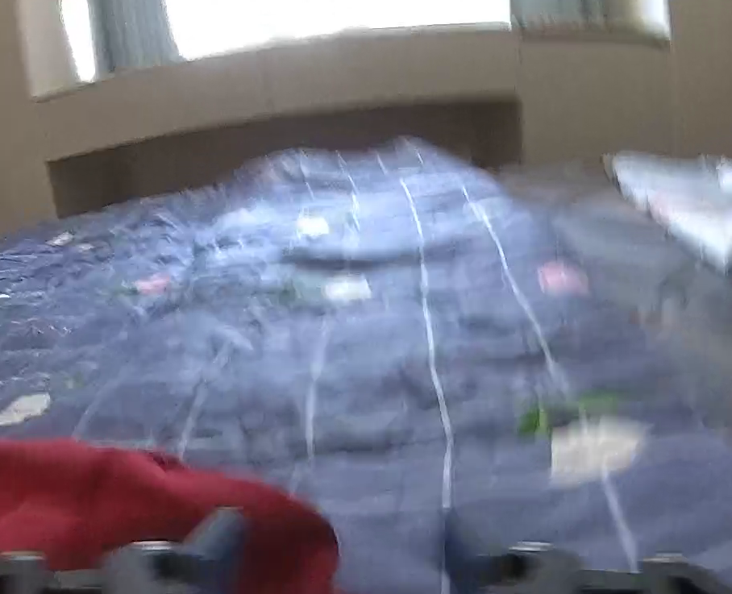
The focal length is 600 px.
Input: Camera-to-point (334,301) range? Report lengths in millimetres. Just the number.
Output: 456
Input: Find the depth of point (31,108). Report lengths in millimetres. Just the number.
Output: 1511
Input: dist point (334,301) to point (571,239)? Report lengths in millimetres. Just the number.
Output: 355
